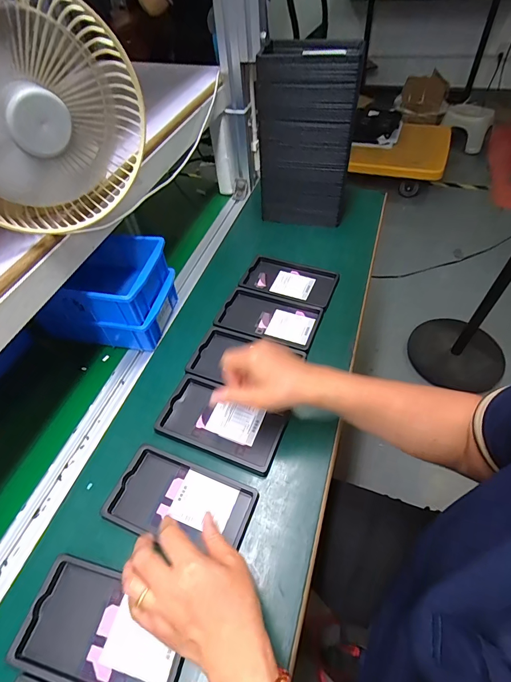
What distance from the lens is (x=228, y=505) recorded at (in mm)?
425

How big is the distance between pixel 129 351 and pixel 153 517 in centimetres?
25.5

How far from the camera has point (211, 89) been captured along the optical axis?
620 millimetres

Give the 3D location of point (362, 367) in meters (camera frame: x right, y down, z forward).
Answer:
(0.413, 0.102, 1.410)

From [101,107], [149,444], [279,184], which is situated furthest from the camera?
[279,184]

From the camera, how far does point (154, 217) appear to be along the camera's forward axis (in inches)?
39.25

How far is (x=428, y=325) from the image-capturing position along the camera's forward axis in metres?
1.325

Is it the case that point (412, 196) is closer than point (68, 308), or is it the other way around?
point (68, 308)

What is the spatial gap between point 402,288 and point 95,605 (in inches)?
42.61

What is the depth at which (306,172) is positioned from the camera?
2.190ft

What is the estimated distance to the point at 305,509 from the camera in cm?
41.9

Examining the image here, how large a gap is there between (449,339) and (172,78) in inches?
46.48

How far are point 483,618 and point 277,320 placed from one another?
43.2 cm

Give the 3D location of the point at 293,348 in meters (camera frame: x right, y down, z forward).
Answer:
(0.058, 0.011, 0.561)

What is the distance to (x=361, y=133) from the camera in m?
1.953

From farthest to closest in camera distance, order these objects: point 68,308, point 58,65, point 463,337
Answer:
point 463,337
point 68,308
point 58,65

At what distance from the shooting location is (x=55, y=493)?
452mm

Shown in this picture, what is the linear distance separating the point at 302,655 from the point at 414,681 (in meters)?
0.377

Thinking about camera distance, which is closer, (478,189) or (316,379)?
(316,379)

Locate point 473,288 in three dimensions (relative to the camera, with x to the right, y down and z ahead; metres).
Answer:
(0.672, -0.163, 1.127)

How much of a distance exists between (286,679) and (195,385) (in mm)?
335

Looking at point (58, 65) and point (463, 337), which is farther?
point (463, 337)

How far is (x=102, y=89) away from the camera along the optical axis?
14.74 inches
